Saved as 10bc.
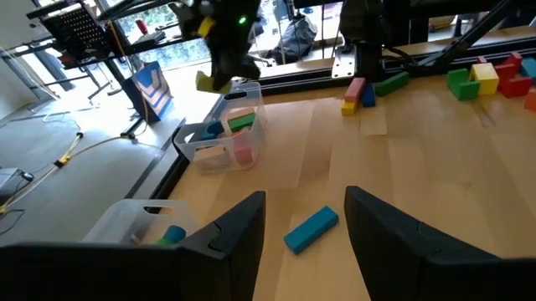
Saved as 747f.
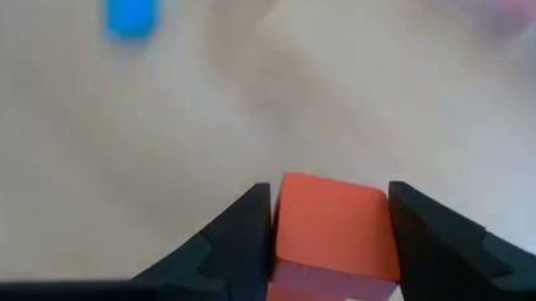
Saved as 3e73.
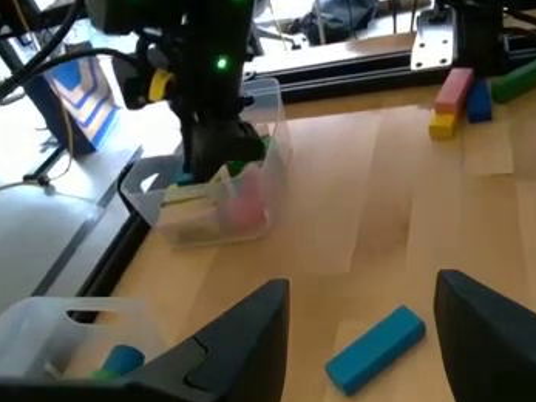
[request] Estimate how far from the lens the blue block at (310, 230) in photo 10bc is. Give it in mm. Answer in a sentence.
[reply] From where the picture was taken, the blue block at (310, 230) in photo 10bc is about 352 mm away.
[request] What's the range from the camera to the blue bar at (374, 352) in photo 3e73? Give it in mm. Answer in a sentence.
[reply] Along the camera's viewing axis, the blue bar at (374, 352) in photo 3e73 is 346 mm out.
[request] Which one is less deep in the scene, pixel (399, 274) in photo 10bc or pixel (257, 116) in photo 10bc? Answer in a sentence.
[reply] From the camera's viewpoint, the closer of pixel (399, 274) in photo 10bc and pixel (257, 116) in photo 10bc is pixel (399, 274) in photo 10bc.
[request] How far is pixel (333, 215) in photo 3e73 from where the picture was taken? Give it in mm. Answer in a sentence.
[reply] The distance from the camera to pixel (333, 215) in photo 3e73 is 492 mm.
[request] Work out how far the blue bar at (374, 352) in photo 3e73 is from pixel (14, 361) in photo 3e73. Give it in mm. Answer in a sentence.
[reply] The blue bar at (374, 352) in photo 3e73 and pixel (14, 361) in photo 3e73 are 280 mm apart.
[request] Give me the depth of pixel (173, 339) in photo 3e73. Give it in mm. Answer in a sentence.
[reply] The camera sees pixel (173, 339) in photo 3e73 at a depth of 435 mm.
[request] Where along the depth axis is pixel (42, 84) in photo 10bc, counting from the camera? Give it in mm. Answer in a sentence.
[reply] From where the picture was taken, pixel (42, 84) in photo 10bc is about 3722 mm away.
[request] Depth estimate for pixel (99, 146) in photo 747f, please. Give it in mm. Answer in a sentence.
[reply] The distance between the camera and pixel (99, 146) in photo 747f comes out to 245 mm.
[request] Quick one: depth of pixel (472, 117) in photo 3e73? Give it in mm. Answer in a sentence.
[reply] Seen from the camera, pixel (472, 117) in photo 3e73 lies at a depth of 534 mm.
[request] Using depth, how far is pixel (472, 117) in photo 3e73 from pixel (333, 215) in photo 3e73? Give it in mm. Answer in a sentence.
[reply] The distance separating pixel (472, 117) in photo 3e73 and pixel (333, 215) in photo 3e73 is roughly 196 mm.
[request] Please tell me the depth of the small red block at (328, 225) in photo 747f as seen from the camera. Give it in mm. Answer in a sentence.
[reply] The small red block at (328, 225) in photo 747f appears at a camera distance of 97 mm.
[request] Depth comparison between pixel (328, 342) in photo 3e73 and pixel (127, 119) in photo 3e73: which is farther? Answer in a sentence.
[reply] Between pixel (328, 342) in photo 3e73 and pixel (127, 119) in photo 3e73, the object deeper in the scene is pixel (127, 119) in photo 3e73.
